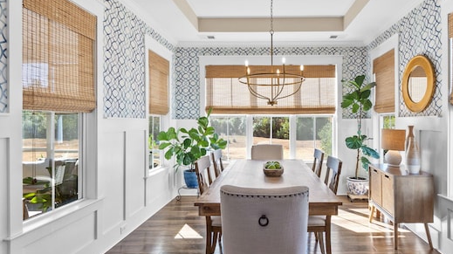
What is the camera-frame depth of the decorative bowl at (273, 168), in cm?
298.8
